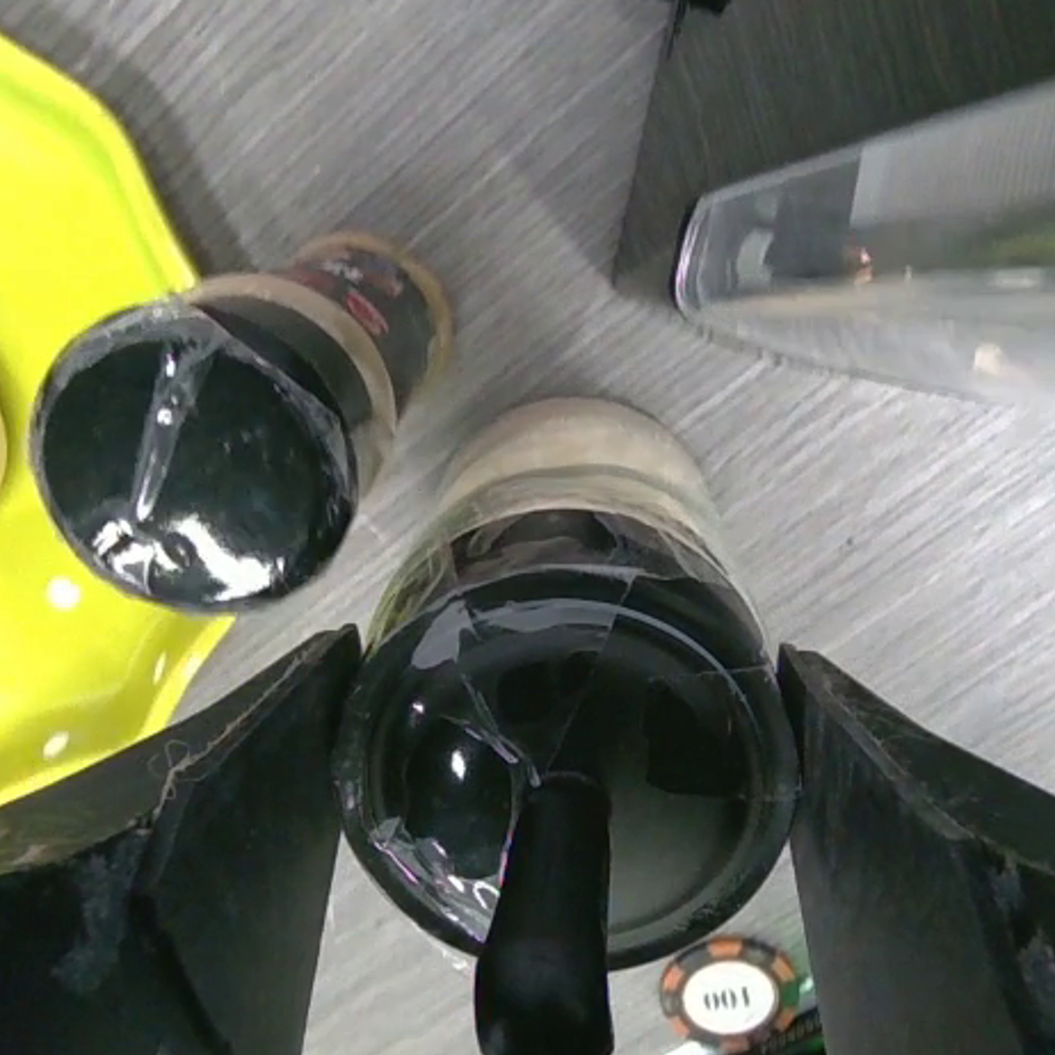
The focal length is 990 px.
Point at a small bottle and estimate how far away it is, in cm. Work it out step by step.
Position in the image: (222, 400)
Edges: (201, 285), (312, 575)
Size in pixels = √((312 − 201)² + (575 − 285)²) = 311 px
True size ≈ 3.8 cm
Depth = focal length × true size / size in pixels = 990 × 3.8 / 311 = 12.1 cm
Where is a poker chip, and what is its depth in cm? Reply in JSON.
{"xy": [734, 980], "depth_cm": 28.1}
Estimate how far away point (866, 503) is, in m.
0.233
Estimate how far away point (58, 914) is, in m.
0.063
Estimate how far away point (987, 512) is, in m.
0.233
